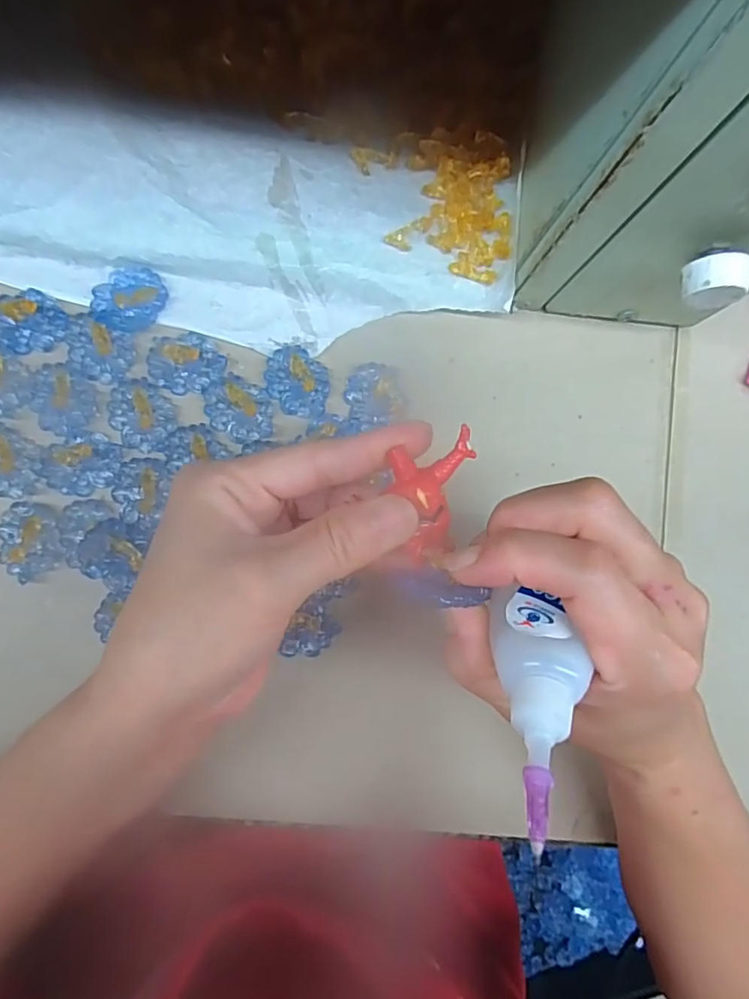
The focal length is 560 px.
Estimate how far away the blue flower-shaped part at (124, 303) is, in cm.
28.2
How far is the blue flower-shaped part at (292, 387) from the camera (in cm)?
29.3
